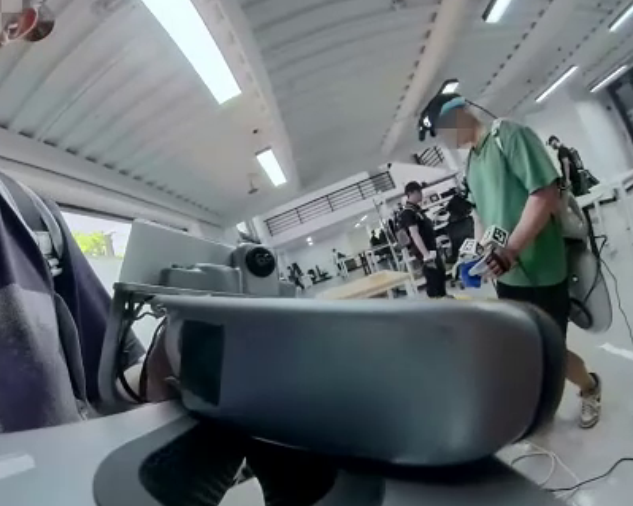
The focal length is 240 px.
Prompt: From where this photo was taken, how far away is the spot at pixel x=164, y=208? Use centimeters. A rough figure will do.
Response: I'd say 281 cm.

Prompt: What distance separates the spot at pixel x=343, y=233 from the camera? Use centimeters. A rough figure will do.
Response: Roughly 386 cm from the viewpoint.

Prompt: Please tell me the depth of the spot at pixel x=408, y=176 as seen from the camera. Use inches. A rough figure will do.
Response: 155 in from the camera.

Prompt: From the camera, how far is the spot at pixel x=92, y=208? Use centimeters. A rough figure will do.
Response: Estimated at 189 cm.

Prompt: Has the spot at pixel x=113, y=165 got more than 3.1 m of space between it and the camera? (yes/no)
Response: No

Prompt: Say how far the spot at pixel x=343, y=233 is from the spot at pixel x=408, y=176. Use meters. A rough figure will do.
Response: Just about 1.44 m.

